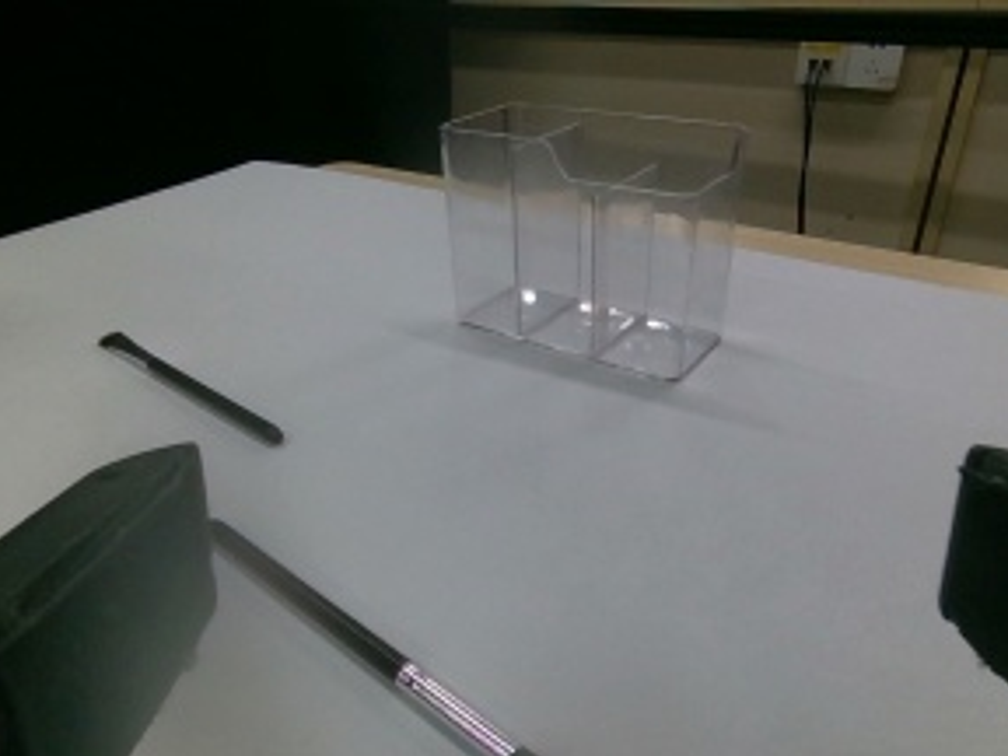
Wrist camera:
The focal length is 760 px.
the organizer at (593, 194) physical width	13 cm
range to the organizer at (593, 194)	32 cm
